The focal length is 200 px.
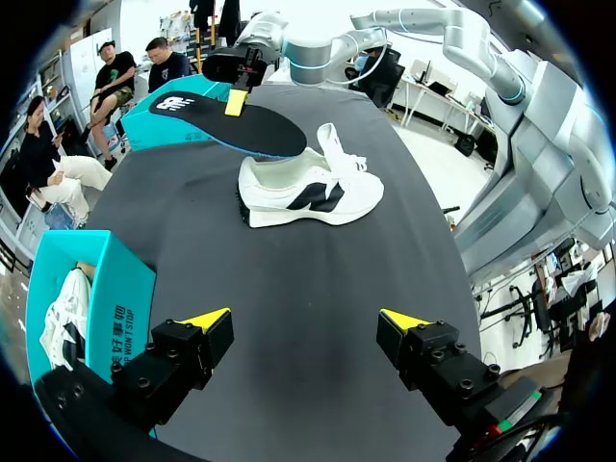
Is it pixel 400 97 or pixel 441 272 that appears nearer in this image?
pixel 441 272

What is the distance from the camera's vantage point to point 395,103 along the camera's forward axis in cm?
272.2

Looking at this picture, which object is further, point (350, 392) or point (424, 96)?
point (424, 96)

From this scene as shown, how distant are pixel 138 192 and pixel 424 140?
3302mm

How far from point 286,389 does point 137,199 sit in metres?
0.502

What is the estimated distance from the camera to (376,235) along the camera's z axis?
391mm

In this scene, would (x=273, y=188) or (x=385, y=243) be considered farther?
(x=385, y=243)

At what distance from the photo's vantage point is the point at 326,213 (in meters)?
0.365

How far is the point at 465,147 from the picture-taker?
249.4cm

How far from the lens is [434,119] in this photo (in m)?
2.971

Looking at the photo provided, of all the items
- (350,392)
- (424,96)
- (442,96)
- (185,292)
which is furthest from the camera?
(424,96)

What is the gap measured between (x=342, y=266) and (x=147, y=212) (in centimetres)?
42.3

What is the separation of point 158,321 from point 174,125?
0.498 m

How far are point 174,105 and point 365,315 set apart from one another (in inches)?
17.36

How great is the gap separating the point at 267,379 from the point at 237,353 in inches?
2.27

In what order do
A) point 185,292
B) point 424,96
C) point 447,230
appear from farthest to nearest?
point 424,96, point 447,230, point 185,292

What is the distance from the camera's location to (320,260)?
34.6 centimetres

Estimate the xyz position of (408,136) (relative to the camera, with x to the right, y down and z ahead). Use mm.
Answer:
(1445, -1411, 2367)

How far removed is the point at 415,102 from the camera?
251.4 cm

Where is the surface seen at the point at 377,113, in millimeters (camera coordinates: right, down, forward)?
(325, -560, 764)

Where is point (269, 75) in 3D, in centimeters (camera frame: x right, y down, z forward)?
(-58.1, -249.4, 240.0)

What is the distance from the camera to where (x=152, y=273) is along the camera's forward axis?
27.1 cm

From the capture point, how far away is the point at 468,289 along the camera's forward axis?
352 millimetres
